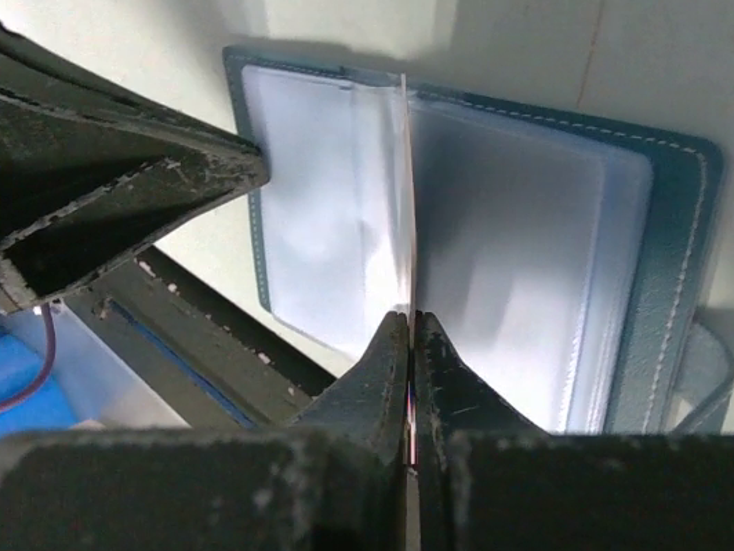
farther from camera (the surface at (559, 391) vs the surface at (124, 29)): The surface at (124, 29).
greater camera distance (the surface at (242, 362), the surface at (358, 174)): The surface at (242, 362).
the surface at (239, 95)/the surface at (678, 419) farther from lens: The surface at (239, 95).
real distance the surface at (239, 95) to the surface at (701, 326): 0.158 meters.
